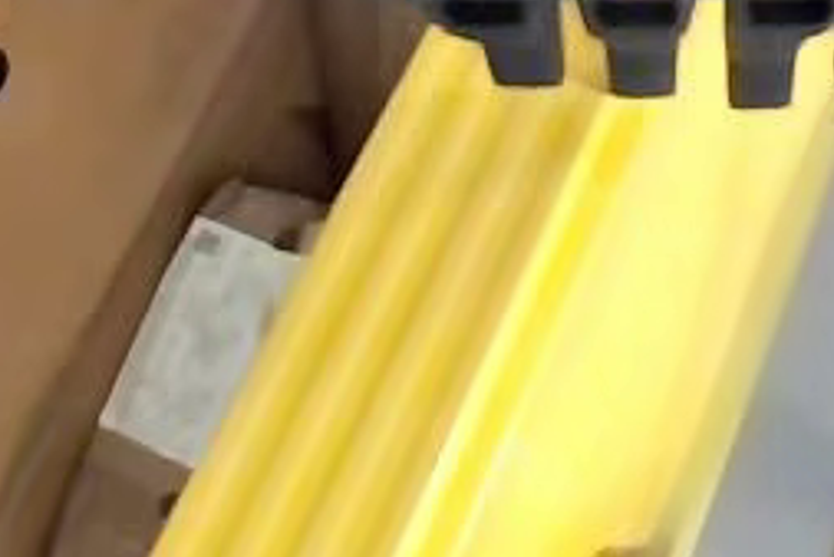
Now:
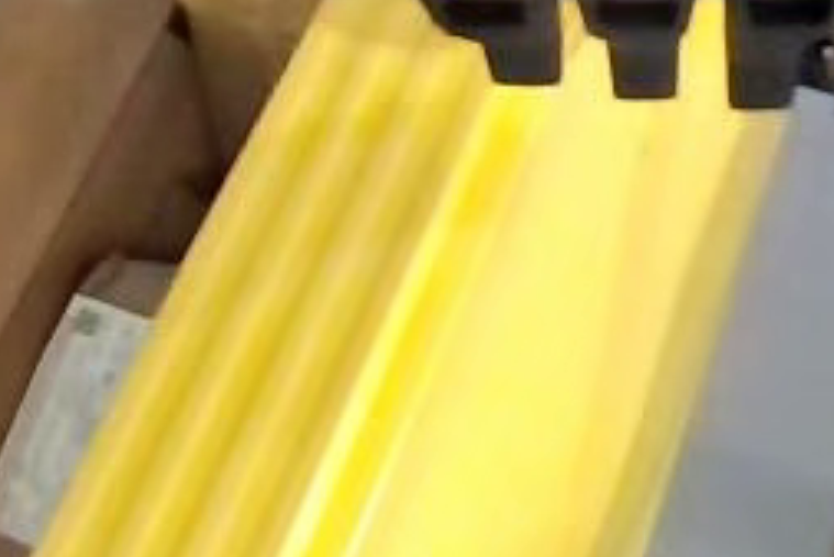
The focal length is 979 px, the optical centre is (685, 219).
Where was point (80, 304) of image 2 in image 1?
[202, 226]
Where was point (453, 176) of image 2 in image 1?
[607, 123]
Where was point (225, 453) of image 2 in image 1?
[395, 370]
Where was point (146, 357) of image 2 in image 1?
[320, 279]
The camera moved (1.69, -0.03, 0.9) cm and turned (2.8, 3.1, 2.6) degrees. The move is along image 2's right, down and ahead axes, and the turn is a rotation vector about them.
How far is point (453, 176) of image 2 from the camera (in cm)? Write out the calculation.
Match in image 1: (607, 123)
Lens distortion: small
With the camera's turn undone = (607, 123) rotated by (-2.8, -3.1, -2.6) degrees = (551, 176)
Disparity in x = 551 − 453 = 98 px
Pixels from centre = 551 − 685 = -134 px
Depth = (focal length × move right − pixels from centre × move ahead) ÷ disparity = (979 × 1.69 − (-134) × 0.9) ÷ 98 = (1654.51 − (-120.6)) ÷ 98 = 1775.11 ÷ 98 = 18.1 cm
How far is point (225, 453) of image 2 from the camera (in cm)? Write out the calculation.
Match in image 1: (395, 370)
Lens distortion: small
With the camera's turn undone = (395, 370) rotated by (-2.8, -3.1, -2.6) degrees = (342, 437)
Disparity in x = 342 − 225 = 117 px
Pixels from centre = 342 − 685 = -343 px
Depth = (focal length × move right − pixels from centre × move ahead) ÷ disparity = (979 × 1.69 − (-343) × 0.9) ÷ 117 = (1654.51 − (-308.7)) ÷ 117 = 1963.21 ÷ 117 = 16.8 cm
